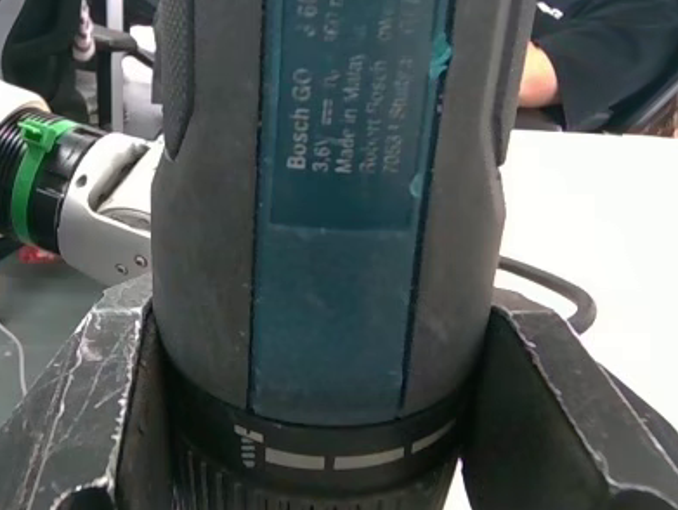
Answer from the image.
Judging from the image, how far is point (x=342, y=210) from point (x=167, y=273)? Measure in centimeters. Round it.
about 2 centimeters

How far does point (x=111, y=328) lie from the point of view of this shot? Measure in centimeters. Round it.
about 7 centimeters

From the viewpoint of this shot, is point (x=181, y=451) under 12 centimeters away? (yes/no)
yes

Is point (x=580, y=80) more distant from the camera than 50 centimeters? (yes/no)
yes

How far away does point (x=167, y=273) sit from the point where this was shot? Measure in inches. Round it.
about 3 inches

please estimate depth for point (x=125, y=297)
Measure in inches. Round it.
about 3 inches

